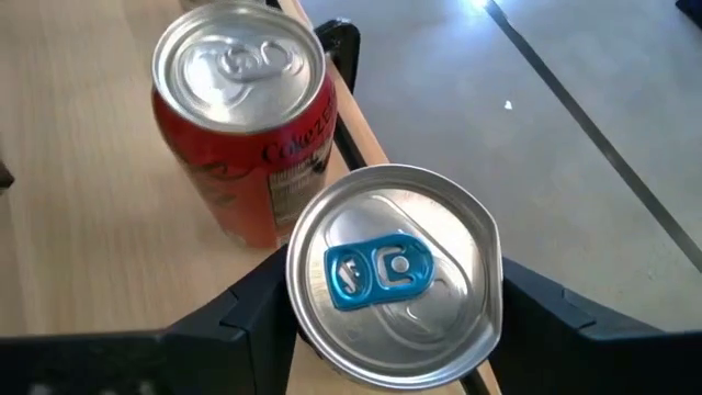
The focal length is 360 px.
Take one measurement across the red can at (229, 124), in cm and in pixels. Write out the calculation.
Actual size ≈ 5.9 cm
Edge pixels: (158, 124), (335, 124)
Size in pixels = 335 − 158 = 177 px
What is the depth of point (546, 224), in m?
1.293
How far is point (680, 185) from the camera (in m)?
1.435
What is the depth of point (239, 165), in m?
0.117
